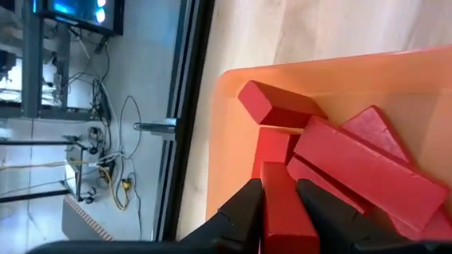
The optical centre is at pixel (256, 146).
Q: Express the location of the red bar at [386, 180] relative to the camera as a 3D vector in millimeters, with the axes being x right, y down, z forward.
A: [70, 19, 139]
